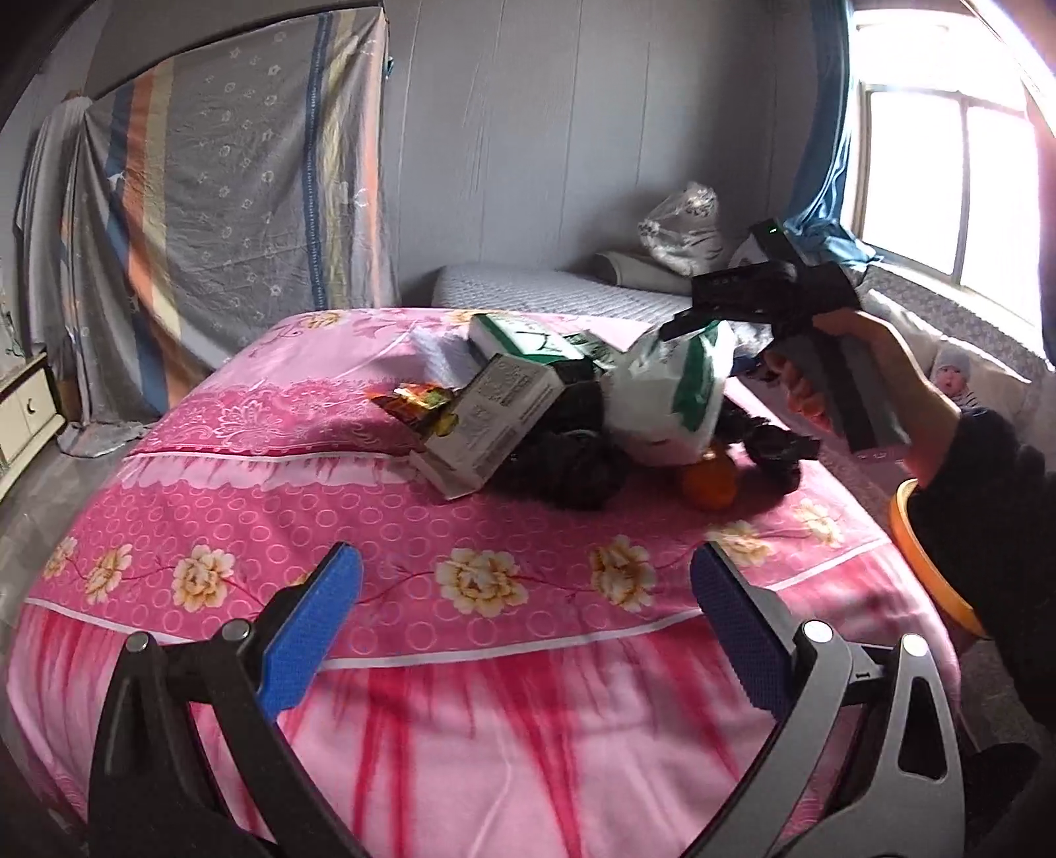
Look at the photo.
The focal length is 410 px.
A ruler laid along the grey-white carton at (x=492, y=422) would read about 111 millimeters.
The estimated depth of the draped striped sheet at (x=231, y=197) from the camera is 982 millimeters.
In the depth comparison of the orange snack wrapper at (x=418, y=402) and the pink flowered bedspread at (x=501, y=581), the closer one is the pink flowered bedspread.
